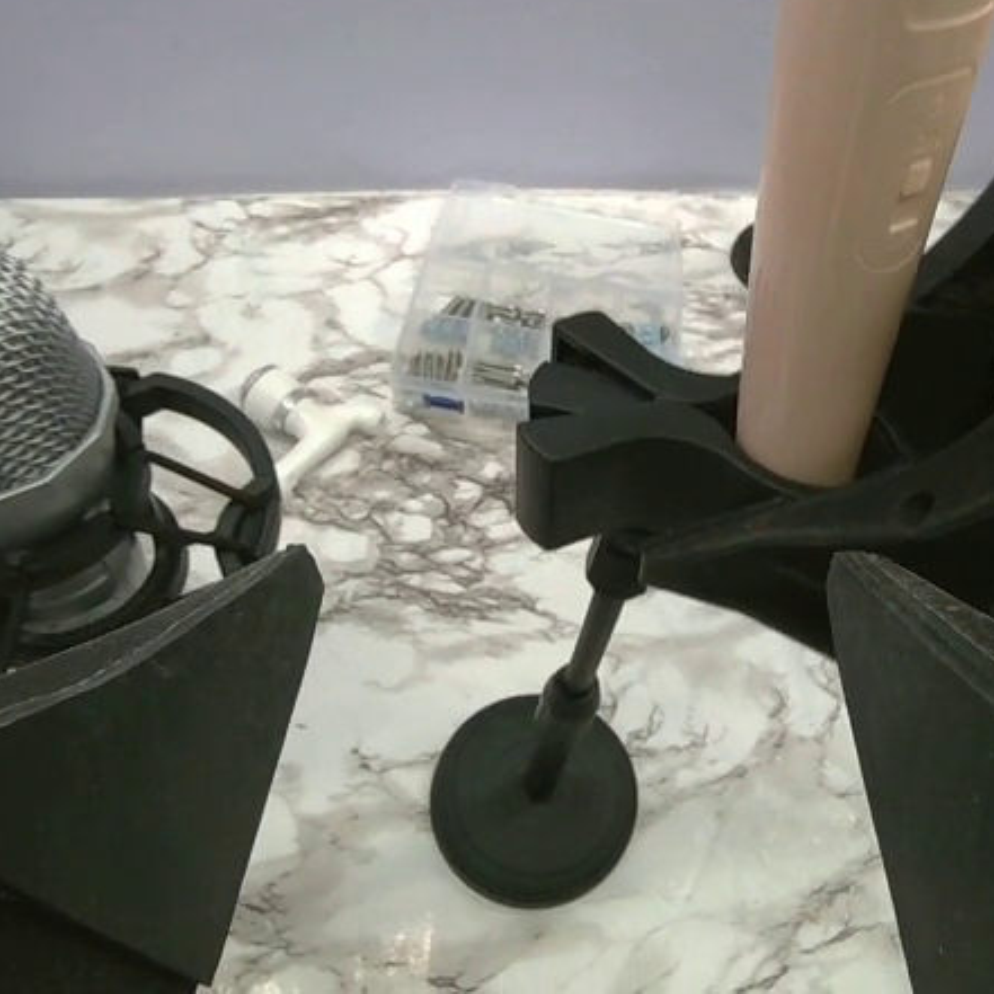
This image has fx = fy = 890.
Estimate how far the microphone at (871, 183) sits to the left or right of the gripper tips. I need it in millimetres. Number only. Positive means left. -53
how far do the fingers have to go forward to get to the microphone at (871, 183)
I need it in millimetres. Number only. 62
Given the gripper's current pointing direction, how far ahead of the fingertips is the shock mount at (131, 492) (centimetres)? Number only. 4.4
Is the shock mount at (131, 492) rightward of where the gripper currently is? no
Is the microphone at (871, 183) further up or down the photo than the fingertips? up
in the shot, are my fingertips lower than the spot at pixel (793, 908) no
